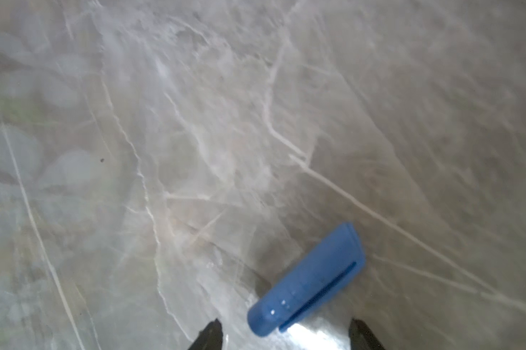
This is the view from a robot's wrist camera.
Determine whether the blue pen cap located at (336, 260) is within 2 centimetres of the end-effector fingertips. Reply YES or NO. NO
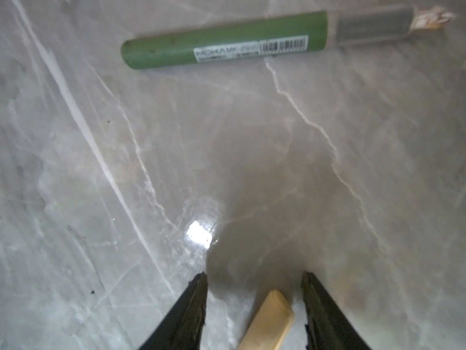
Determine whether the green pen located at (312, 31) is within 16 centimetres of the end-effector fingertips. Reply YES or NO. YES
